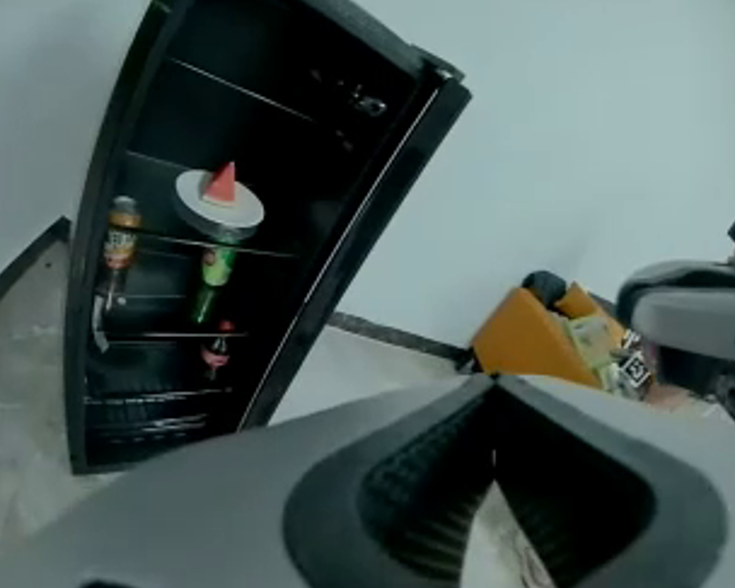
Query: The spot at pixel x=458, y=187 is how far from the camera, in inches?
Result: It's about 49.6 inches away.
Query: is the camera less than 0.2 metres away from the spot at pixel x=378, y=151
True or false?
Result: False.
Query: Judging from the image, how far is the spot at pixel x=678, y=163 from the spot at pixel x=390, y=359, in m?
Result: Somewhere around 1.677 metres.
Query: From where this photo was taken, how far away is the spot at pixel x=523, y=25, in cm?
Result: Roughly 88.3 centimetres from the viewpoint.
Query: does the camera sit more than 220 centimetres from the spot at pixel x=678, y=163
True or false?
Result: False.
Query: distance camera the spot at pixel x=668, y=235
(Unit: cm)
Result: 153.3 centimetres from the camera.
